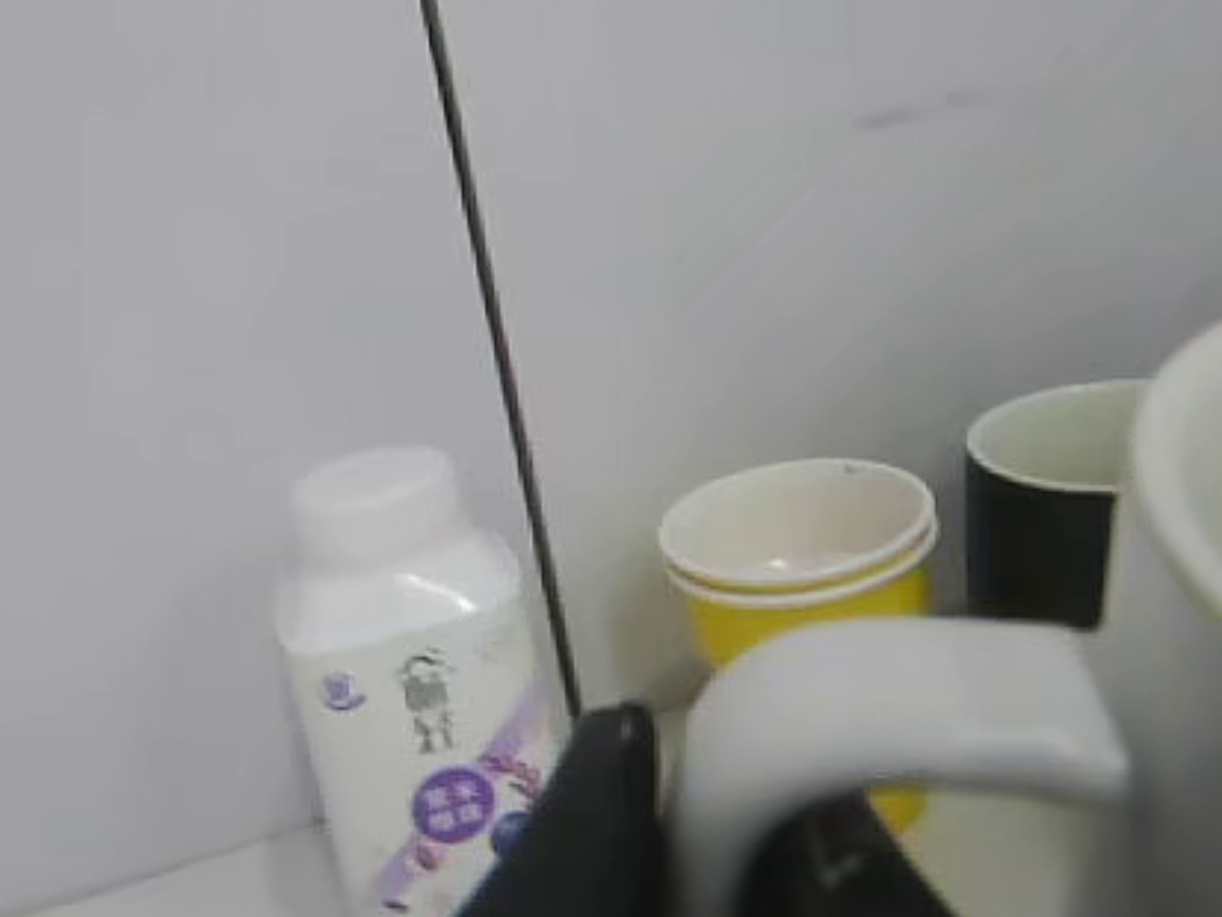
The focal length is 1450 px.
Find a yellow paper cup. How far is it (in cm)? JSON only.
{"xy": [791, 545], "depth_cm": 40.1}
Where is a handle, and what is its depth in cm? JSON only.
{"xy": [835, 708], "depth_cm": 9.3}
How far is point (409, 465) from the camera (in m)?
0.346
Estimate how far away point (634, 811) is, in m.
0.098
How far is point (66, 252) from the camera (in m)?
0.369
